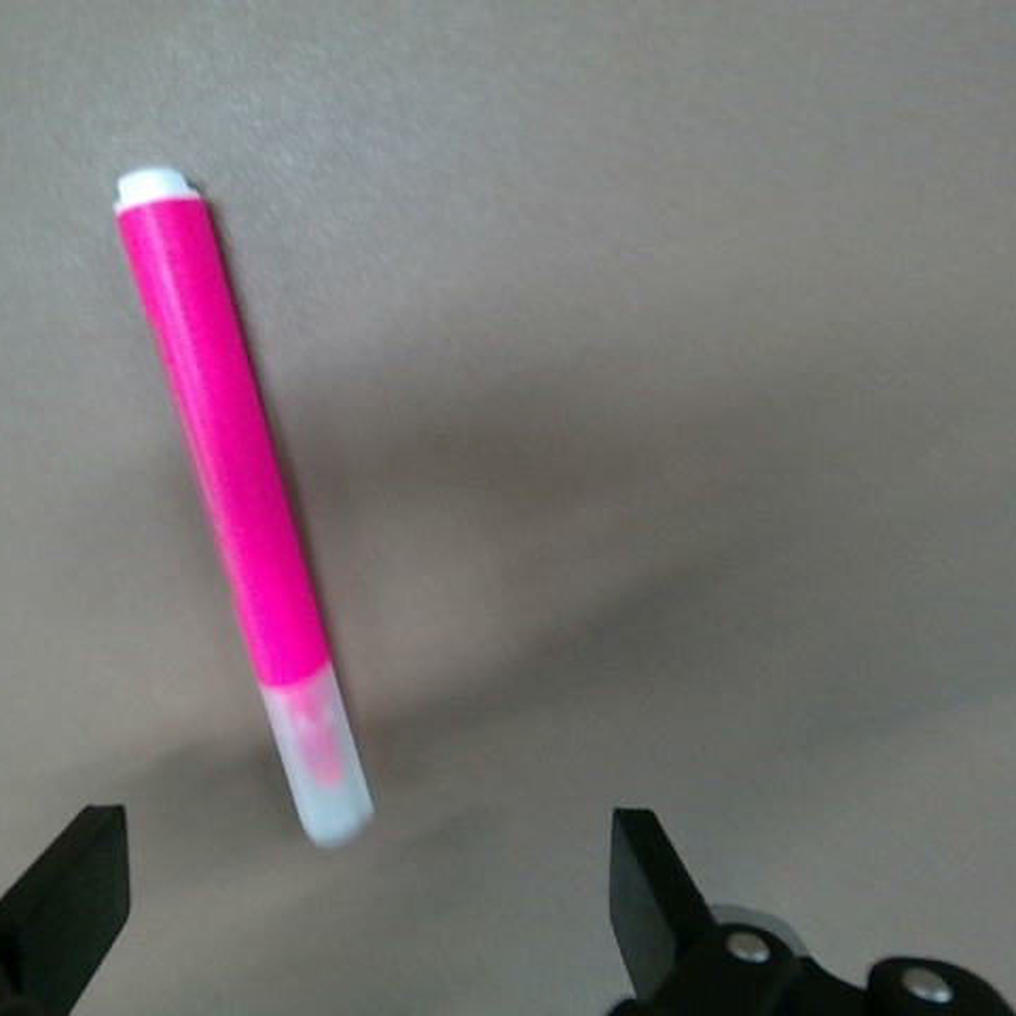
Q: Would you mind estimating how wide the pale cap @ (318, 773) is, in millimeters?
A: 15 millimeters.
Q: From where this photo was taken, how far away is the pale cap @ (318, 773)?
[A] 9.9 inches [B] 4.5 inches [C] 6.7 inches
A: [C] 6.7 inches
